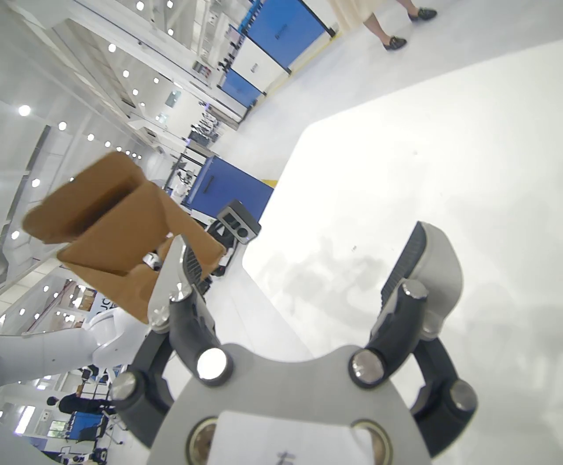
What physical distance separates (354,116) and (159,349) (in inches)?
25.92

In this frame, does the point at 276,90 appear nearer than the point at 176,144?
Yes

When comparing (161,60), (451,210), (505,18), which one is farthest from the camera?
(161,60)

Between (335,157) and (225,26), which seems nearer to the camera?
(335,157)

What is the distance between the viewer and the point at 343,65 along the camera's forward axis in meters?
2.358

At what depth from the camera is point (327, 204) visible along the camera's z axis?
52.0 centimetres

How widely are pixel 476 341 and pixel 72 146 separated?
665.2 centimetres

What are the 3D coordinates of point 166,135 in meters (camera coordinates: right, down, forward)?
(-3.139, -2.247, 5.361)

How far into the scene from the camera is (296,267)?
50.9 centimetres

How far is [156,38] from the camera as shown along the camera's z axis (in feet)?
12.605

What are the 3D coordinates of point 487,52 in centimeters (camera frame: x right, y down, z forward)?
(105.4, -89.8, 102.8)

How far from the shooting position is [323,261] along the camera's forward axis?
449 millimetres

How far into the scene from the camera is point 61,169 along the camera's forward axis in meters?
4.233

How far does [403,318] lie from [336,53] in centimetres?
346.2

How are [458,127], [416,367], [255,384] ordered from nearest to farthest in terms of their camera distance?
[255,384] → [416,367] → [458,127]

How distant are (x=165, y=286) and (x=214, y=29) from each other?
233.10 inches

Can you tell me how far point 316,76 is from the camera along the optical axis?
2.887 metres

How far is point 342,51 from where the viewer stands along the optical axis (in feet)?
8.362

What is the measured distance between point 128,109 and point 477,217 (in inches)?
293.16

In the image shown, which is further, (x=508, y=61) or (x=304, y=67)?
(x=304, y=67)

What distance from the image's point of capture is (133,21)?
11.472 ft

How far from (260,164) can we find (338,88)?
140.2 centimetres

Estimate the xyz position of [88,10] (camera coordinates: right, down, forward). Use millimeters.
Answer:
(-3154, -3327, 2828)
